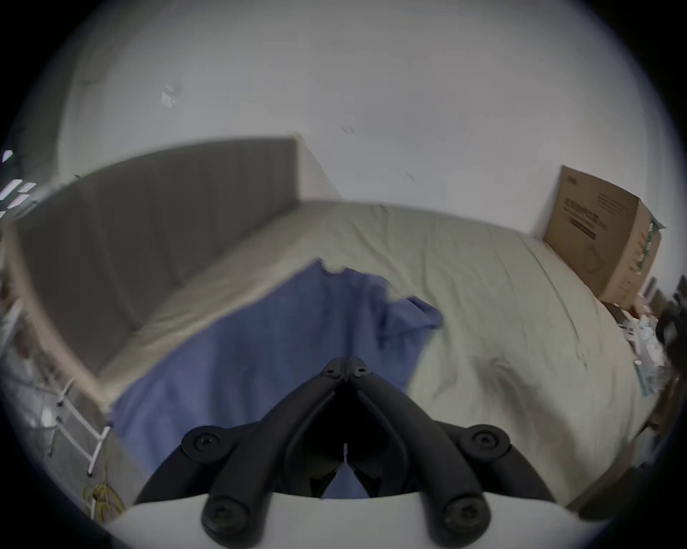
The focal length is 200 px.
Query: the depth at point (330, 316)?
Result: 12.6 inches
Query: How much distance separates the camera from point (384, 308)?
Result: 12.2 inches
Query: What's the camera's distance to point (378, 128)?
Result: 31.5 inches
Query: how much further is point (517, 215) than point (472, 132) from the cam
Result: 6.0 inches
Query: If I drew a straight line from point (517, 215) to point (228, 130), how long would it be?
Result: 69.0 inches
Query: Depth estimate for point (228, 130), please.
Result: 35.0 inches
